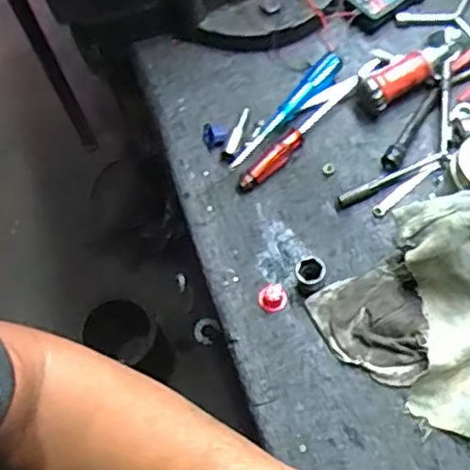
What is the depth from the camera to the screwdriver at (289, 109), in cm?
78.0
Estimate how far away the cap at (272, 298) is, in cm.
70.9
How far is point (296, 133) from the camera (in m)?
0.771
